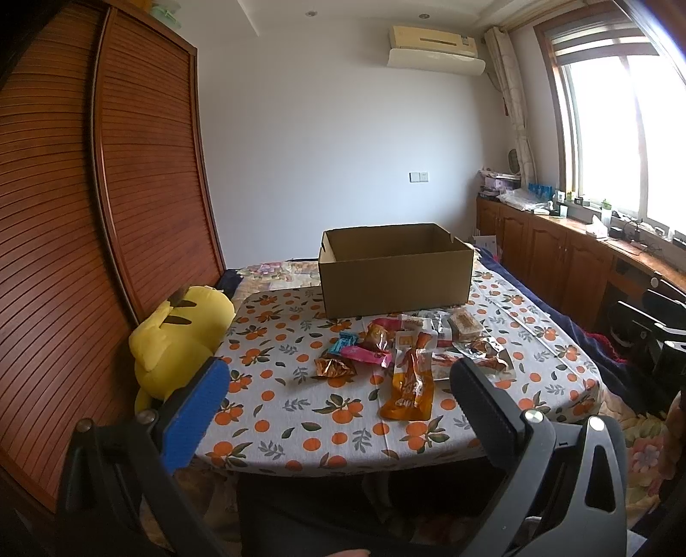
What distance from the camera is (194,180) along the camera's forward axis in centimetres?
105.1

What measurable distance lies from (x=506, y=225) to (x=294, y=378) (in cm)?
206.7

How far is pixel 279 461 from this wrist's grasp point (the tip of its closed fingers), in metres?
0.223

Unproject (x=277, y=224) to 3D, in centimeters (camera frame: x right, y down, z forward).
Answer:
(-55.4, -52.4, 222.4)

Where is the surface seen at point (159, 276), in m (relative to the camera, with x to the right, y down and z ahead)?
(-0.645, -0.030, 0.774)

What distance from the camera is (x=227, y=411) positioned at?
0.323 meters

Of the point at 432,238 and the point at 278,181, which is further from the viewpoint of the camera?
the point at 278,181

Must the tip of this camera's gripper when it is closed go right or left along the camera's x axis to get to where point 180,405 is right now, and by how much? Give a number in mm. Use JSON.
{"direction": "left", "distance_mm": 54}

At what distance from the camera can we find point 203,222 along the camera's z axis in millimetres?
1140

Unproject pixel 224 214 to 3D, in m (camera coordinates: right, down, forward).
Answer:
(-1.050, -0.628, 2.154)

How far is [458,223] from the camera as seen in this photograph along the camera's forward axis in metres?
2.264

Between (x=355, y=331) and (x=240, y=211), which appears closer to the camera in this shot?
(x=355, y=331)

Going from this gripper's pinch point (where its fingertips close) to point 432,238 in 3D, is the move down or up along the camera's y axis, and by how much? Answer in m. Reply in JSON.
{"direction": "up", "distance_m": 0.161}

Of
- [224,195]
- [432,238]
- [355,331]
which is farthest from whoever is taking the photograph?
[224,195]

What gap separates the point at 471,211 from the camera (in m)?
2.216

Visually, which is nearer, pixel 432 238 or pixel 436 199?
pixel 432 238

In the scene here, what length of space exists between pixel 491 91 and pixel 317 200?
2055 millimetres

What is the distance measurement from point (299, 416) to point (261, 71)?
2.463 meters

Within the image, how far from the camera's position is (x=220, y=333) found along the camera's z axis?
685 mm

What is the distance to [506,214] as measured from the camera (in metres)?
1.746

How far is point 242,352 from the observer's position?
0.449m

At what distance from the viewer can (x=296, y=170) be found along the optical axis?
6.680 feet

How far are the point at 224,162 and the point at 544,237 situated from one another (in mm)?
2554

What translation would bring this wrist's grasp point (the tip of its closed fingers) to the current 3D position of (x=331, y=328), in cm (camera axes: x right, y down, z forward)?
(-1.8, 5.0, 36.9)

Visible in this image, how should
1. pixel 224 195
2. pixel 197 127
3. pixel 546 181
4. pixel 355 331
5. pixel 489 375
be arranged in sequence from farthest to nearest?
pixel 224 195 > pixel 546 181 > pixel 197 127 > pixel 355 331 > pixel 489 375

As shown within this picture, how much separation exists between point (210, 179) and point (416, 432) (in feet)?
7.903

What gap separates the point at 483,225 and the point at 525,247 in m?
0.613
